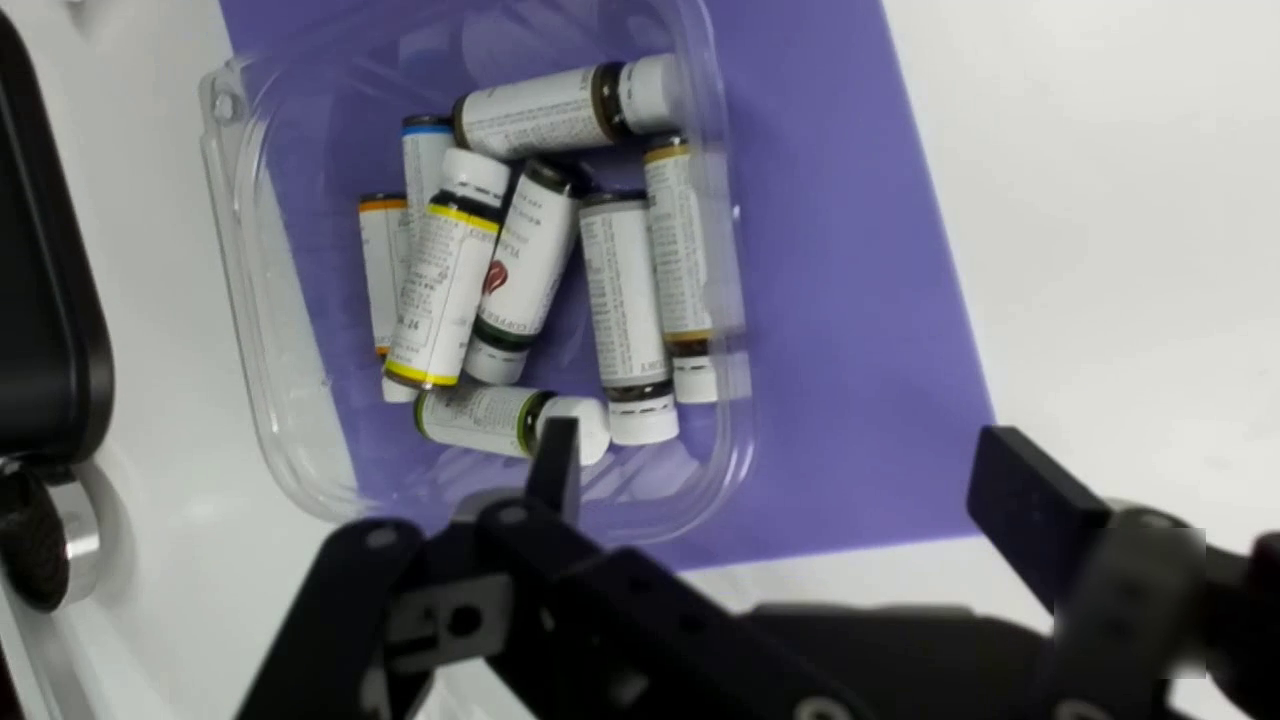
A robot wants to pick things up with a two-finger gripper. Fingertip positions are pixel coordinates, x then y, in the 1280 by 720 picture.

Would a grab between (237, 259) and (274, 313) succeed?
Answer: No

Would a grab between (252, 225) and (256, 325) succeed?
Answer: No

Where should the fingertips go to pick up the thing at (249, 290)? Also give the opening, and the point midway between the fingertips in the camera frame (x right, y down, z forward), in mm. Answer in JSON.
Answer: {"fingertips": [[223, 271], [287, 281]], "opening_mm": 45, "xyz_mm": [-177, -40, 335]}

